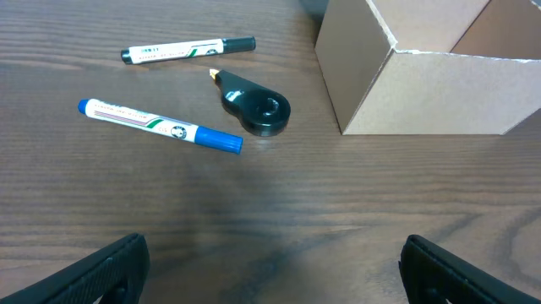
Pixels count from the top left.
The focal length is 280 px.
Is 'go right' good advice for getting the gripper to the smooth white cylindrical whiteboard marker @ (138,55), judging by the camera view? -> no
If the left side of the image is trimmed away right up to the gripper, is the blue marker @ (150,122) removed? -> yes
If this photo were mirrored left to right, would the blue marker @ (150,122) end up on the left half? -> no
